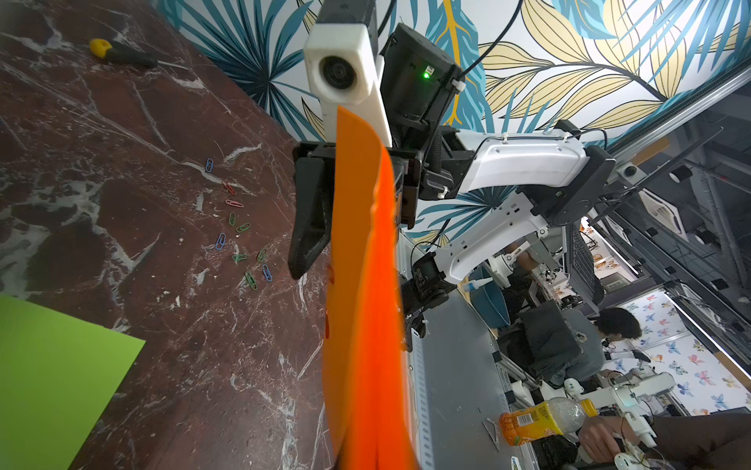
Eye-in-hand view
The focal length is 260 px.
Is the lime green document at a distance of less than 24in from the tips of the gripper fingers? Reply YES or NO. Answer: YES.
